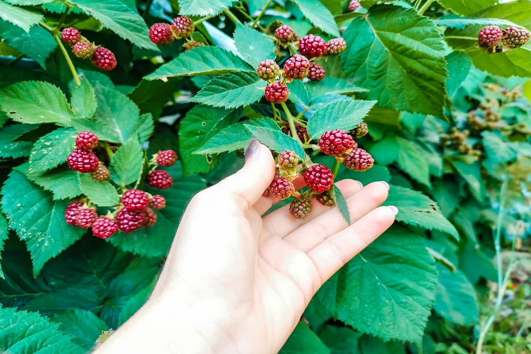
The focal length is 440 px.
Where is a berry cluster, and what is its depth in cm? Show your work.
Pixel: (88, 49)
Edge pixels: (61, 31), (115, 67)
Size in the image = sqrt((115 - 61)^2 + (67 - 31)^2) = 65 px
Physical size: about 4.3 cm
Distance = focal length * physical size / size in the image = 440 * 4.3 / 65 = 29.1 cm
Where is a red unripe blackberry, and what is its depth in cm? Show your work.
Pixel: (335, 142)
Edge pixels: (319, 144), (353, 140)
Size in the image = sqrt((353 - 319)^2 + (144 - 140)^2) = 34 px
Physical size: about 1.9 cm
Distance = focal length * physical size / size in the image = 440 * 1.9 / 34 = 24.6 cm
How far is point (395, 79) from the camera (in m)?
0.321
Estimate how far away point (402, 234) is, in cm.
34.7
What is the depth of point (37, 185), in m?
0.289
